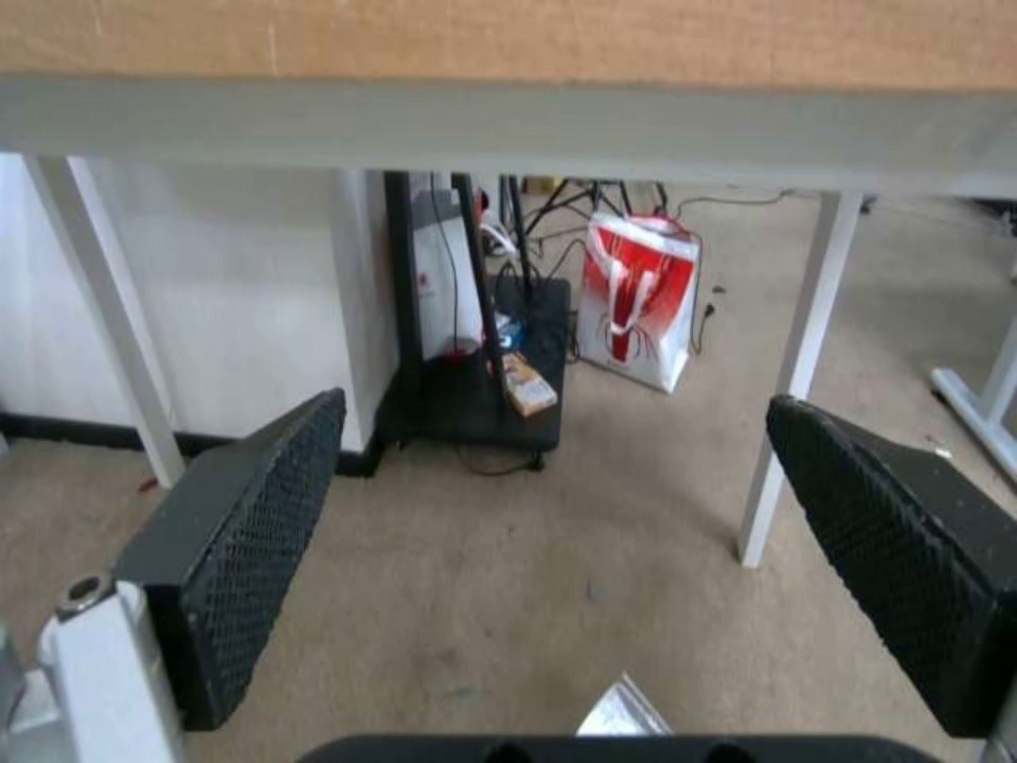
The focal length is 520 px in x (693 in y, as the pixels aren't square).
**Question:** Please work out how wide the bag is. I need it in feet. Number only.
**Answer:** 0.9

